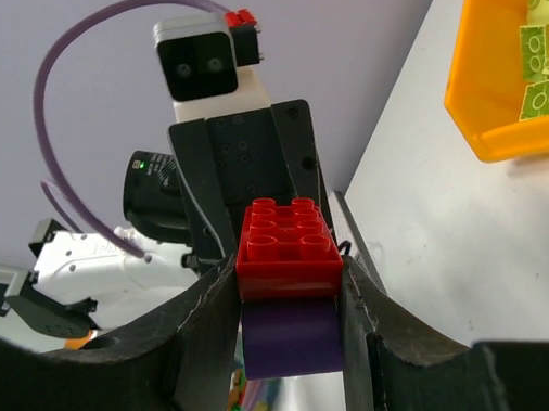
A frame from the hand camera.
the point at column 489, row 291 z-depth: 36.0 cm
the point at column 87, row 112 z-depth: 69.7 cm
the point at column 113, row 2 z-depth: 62.1 cm
the point at column 285, row 137 z-depth: 23.1 cm
the point at column 154, row 150 z-depth: 73.6 cm
the point at column 356, row 89 z-depth: 70.3 cm
the point at column 285, row 320 z-depth: 12.7 cm
